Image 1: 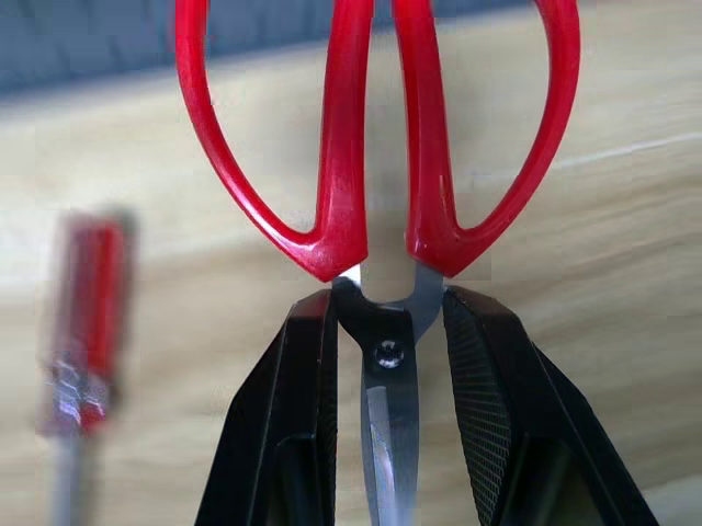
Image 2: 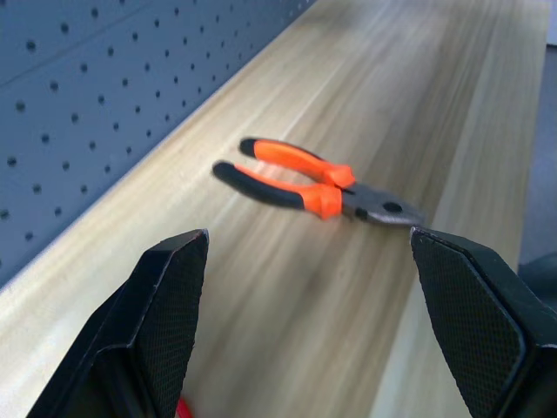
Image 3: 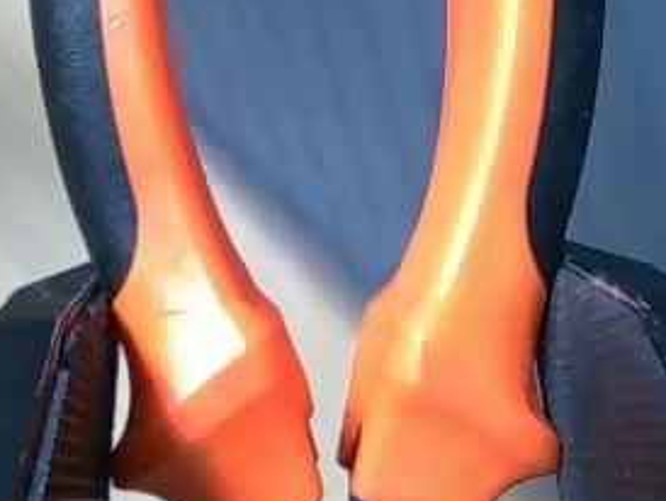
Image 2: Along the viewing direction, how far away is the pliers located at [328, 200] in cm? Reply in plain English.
Close to 23.6 centimeters.
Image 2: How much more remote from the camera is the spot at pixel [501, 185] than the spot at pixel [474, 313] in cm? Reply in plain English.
18.7 centimeters.
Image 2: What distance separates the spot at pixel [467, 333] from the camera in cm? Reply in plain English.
I'd estimate 7.3 centimeters.
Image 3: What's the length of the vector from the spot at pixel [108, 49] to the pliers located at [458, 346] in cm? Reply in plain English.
My estimate is 4.0 centimeters.
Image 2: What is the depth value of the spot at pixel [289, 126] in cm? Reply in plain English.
Around 31.5 centimeters.
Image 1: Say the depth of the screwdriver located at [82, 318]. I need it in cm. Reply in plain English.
About 17.4 centimeters from the camera.
